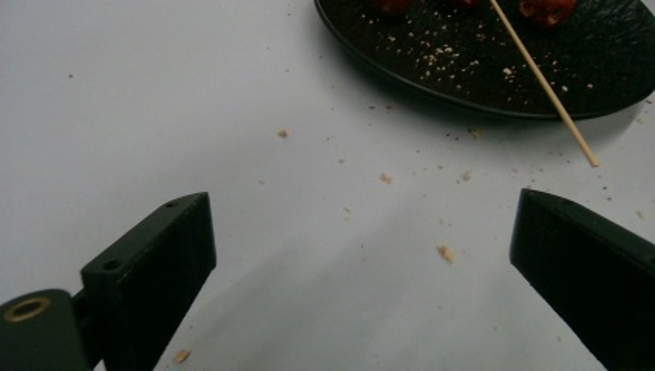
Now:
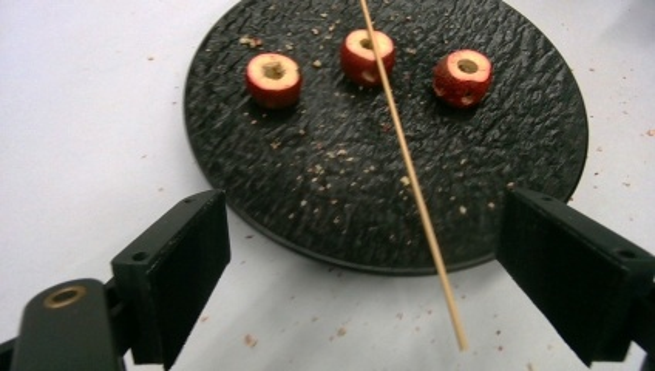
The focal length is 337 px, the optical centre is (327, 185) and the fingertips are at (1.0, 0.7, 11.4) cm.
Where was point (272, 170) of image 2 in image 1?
[394, 52]
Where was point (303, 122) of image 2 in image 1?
[412, 28]
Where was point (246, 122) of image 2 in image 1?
[365, 21]
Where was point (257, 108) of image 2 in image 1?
[372, 13]
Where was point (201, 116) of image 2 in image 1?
[329, 10]
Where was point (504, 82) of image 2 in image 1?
[580, 13]
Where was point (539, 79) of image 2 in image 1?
[613, 9]
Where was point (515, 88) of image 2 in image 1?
[591, 17]
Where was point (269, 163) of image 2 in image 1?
[390, 48]
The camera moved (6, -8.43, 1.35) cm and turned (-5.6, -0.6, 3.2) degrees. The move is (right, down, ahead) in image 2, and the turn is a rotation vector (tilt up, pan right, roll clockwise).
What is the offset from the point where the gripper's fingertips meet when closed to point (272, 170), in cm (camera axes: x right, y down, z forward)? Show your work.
Same point in image 1: (394, 52)
Lens distortion: small
With the camera's turn undone = (394, 52) rotated by (5.6, 0.6, -3.2) degrees = (392, 8)
Shift in y = 8 - 170 = -162 px
Pixels from centre = 8 - 185 = -177 px
Depth = (focal length * move down - pixels from centre * move ahead) / shift = (337 * (-8.43) - (-177) * 1.35) / (-162) = (-2840.91 - (-238.95)) / (-162) = -2601.96 / (-162) = 16.1 cm
Right of the camera = (x - centre x) * depth / focal length = (272 - 327) * 16.1 / 337 = -2.6 cm
Down from the camera = (y - centre y) * depth / focal length = (170 - 185) * 16.1 / 337 = -0.7 cm
Offset = (right, down, depth) - fingertips = (-2.6, -0.7, 16.1) - (1.0, 0.7, 11.4) = (-3.6, -1.4, 4.7) cm
Between the fingers? no
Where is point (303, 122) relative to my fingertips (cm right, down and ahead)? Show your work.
Same point in image 1: (412, 28)
Lens distortion: small
With the camera's turn undone = (412, 28) rotated by (5.6, 0.6, -3.2) degrees = (410, -20)
Shift in y = -20 - 122 = -142 px
Pixels from centre = -20 - 185 = -205 px
Depth = (focal length * move down - pixels from centre * move ahead) / shift = (337 * (-8.43) - (-205) * 1.35) / (-142) = (-2840.91 - (-276.75)) / (-142) = -2564.16 / (-142) = 18.1 cm
Right of the camera = (x - centre x) * depth / focal length = (303 - 327) * 18.1 / 337 = -1.3 cm
Down from the camera = (y - centre y) * depth / focal length = (122 - 185) * 18.1 / 337 = -3.4 cm
Offset = (right, down, depth) - fingertips = (-1.3, -3.4, 18.1) - (1.0, 0.7, 11.4) = (-2.3, -4.1, 6.7) cm
Between the fingers? no
